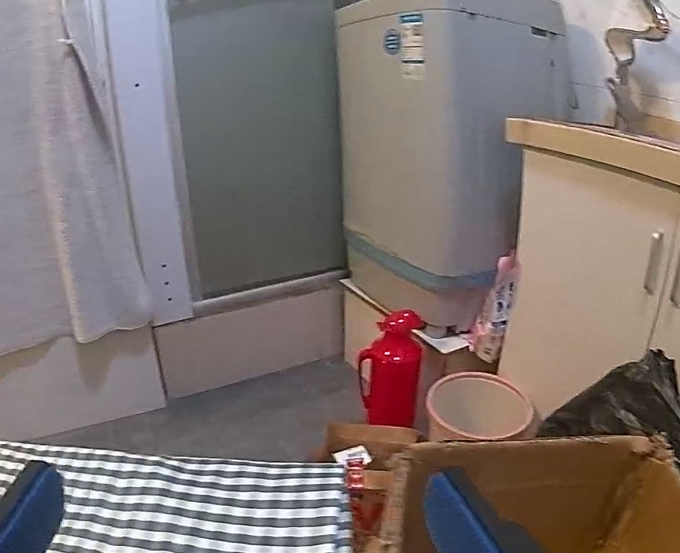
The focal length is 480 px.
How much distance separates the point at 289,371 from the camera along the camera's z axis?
1.50 m

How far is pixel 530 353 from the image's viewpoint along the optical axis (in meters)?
0.98

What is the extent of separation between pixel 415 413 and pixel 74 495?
88.9 centimetres

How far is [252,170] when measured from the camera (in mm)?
1275

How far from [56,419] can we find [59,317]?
13.25 inches

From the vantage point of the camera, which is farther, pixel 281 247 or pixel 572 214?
pixel 281 247

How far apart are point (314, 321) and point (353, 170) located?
490mm

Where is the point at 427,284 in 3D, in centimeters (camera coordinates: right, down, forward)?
(20.1, 1.5, 109.6)

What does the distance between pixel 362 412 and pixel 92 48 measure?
116.4 centimetres

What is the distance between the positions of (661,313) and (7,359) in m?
1.45

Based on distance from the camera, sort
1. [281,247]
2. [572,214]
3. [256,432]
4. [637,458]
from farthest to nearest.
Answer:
[281,247], [256,432], [572,214], [637,458]

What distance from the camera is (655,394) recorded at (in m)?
0.62

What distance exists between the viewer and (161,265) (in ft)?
4.00

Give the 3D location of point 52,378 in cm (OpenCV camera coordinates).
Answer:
(-76.6, 26.5, 111.8)

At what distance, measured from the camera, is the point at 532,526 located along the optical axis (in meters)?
0.34

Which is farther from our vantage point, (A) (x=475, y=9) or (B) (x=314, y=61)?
(B) (x=314, y=61)

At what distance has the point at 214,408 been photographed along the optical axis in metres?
1.33

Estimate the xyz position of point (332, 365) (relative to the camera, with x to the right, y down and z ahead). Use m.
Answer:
(-0.023, 0.282, 1.540)

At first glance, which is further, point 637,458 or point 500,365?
point 500,365

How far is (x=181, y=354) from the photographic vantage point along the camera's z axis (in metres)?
1.32

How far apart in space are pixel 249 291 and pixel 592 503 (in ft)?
3.80

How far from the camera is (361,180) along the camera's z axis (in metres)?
1.26

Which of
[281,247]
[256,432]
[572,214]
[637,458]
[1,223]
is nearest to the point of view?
[637,458]
